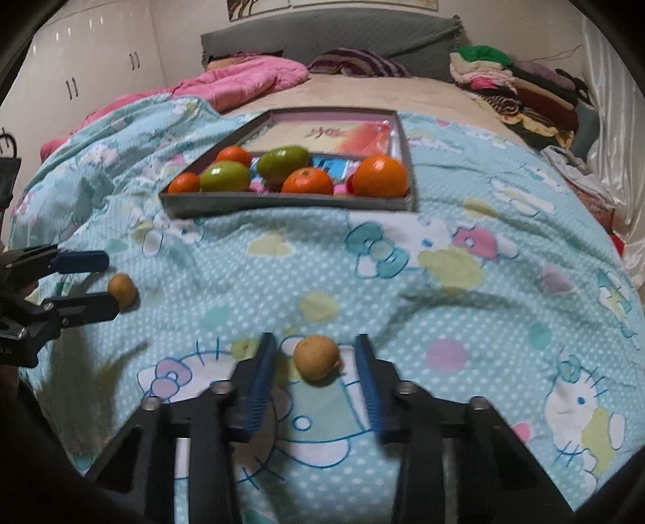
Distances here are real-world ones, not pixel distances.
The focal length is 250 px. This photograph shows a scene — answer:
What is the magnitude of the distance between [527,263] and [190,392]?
8.64 inches

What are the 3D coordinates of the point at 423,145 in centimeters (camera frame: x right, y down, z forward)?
(14.6, -18.2, 29.0)

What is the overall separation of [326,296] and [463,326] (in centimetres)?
8.1

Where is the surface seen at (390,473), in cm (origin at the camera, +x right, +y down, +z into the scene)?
(3.1, 8.4, 7.8)

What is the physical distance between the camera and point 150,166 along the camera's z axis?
0.941 feet

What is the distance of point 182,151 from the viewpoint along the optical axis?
1.011ft

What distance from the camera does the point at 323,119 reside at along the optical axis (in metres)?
0.357

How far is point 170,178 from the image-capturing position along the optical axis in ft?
0.845

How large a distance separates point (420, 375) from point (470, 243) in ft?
0.291

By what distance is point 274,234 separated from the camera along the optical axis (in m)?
0.176

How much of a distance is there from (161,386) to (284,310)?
0.087 metres

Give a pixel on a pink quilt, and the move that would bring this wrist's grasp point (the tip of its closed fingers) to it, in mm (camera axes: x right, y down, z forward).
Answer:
[242, 81], offset (-258, -700, 497)

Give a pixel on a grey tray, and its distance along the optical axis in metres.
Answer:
[282,202], 0.168 metres

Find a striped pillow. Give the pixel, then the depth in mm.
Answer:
[355, 63], 1003 mm

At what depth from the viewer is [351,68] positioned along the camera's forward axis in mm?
1025

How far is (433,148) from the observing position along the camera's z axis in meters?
0.283

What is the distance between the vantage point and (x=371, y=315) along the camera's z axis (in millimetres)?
134

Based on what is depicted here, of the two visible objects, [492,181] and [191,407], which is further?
[492,181]

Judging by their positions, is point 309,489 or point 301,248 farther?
point 301,248

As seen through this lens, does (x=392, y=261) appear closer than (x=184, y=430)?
No
